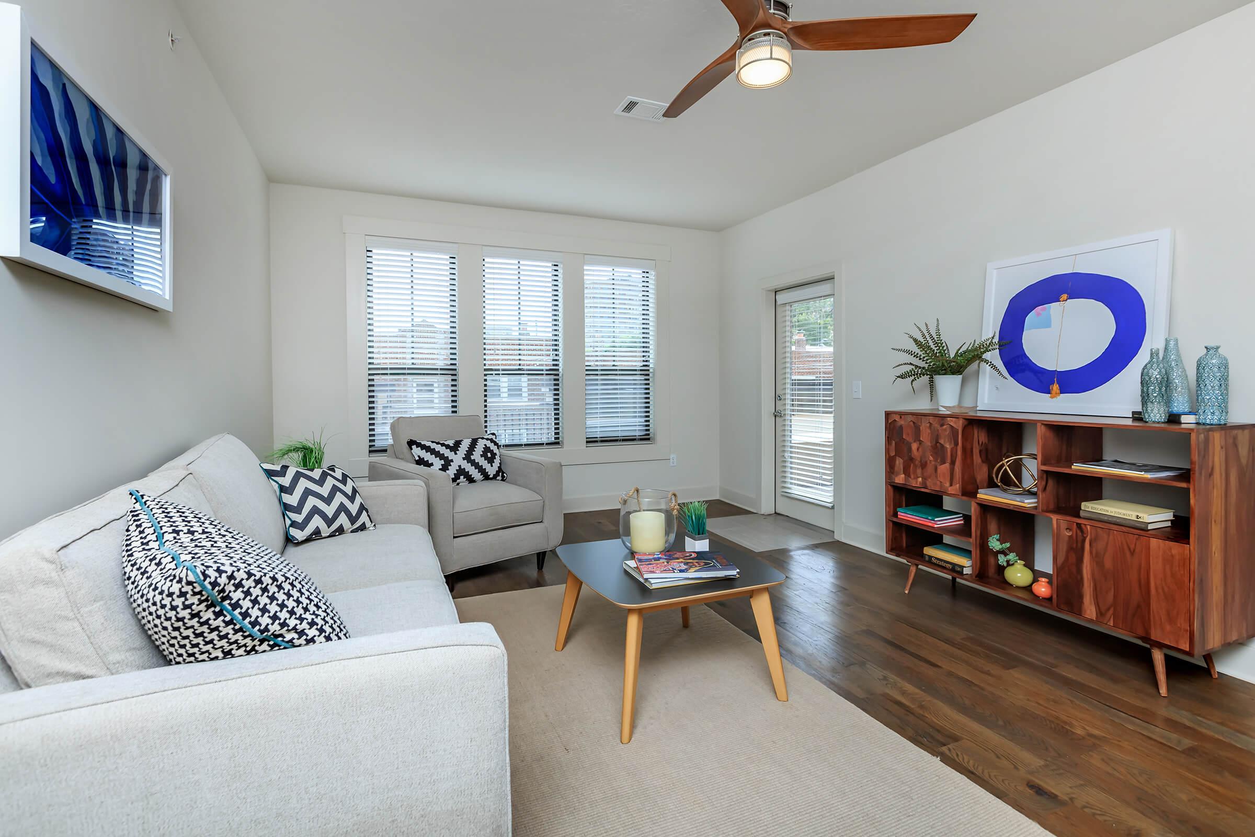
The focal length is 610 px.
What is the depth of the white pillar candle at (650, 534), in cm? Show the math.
Edge pixels: (647, 510), (647, 553)
True size ≈ 16.7 cm
Apparent size = 553 − 510 = 43 px
Distance = focal length × true size ÷ apparent size = 610 × 16.7 ÷ 43 = 236.9 cm
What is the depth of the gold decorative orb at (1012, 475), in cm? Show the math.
Edge pixels: (992, 473), (1037, 473)
True size ≈ 22.6 cm
Apparent size = 1037 − 992 = 45 px
Distance = focal length × true size ÷ apparent size = 610 × 22.6 ÷ 45 = 306.4 cm
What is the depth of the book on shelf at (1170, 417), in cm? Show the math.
Edge pixels: (1130, 416), (1196, 418)
True size ≈ 24.6 cm
Apparent size = √((1196 − 1130)² + (418 − 416)²) = 66 px
Distance = focal length × true size ÷ apparent size = 610 × 24.6 ÷ 66 = 227.4 cm
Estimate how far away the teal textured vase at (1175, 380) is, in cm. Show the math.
Edge pixels: (1172, 337), (1181, 414)
True size ≈ 29.4 cm
Apparent size = √((1181 − 1172)² + (414 − 337)²) = 78 px
Distance = focal length × true size ÷ apparent size = 610 × 29.4 ÷ 78 = 229.9 cm
